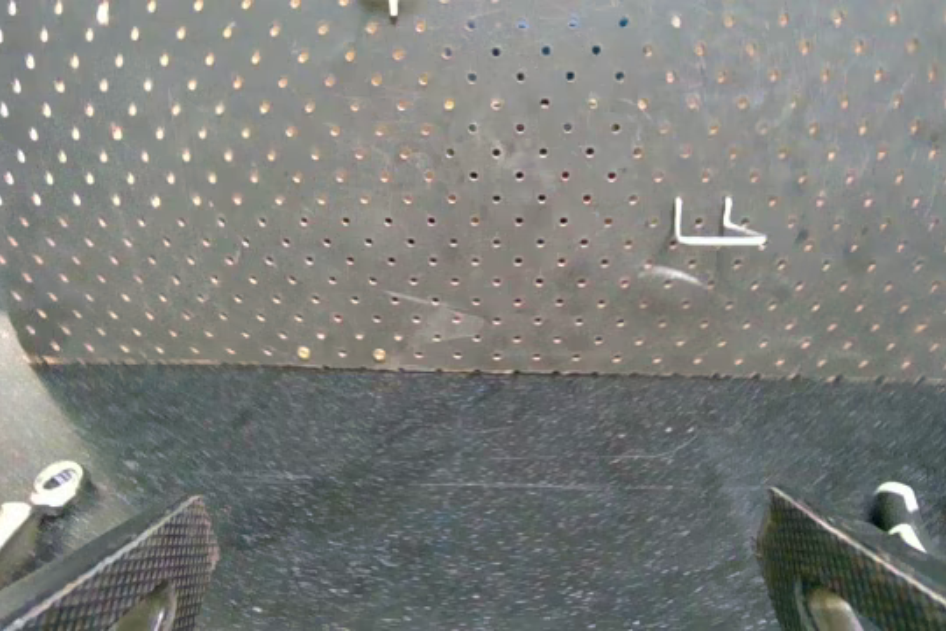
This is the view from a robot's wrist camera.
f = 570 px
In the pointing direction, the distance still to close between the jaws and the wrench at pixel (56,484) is 14.5 centimeters.
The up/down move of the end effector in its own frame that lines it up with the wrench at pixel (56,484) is 14.1 centimeters down.
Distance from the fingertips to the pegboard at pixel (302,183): 28.1 centimeters.
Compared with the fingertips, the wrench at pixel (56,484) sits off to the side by 23.3 centimeters left.
